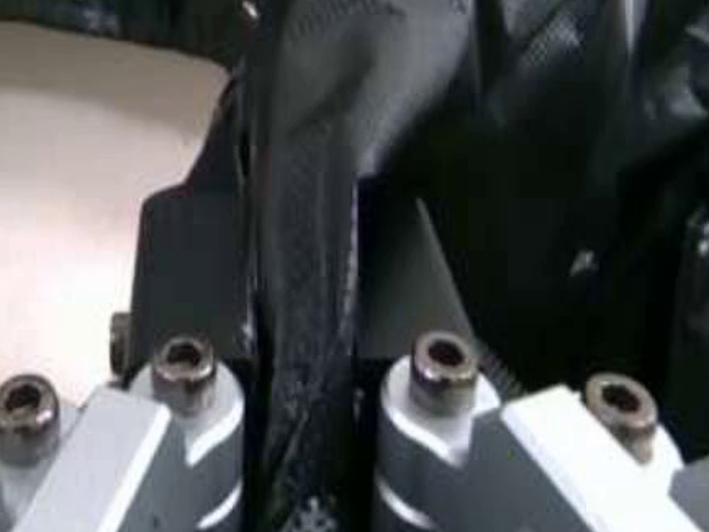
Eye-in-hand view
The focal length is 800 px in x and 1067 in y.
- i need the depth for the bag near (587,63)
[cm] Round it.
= 16
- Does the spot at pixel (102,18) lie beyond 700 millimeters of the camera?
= no
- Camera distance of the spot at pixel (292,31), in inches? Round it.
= 5
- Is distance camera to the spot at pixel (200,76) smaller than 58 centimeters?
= yes
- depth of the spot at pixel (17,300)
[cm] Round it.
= 41
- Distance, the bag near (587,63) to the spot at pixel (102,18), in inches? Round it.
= 10
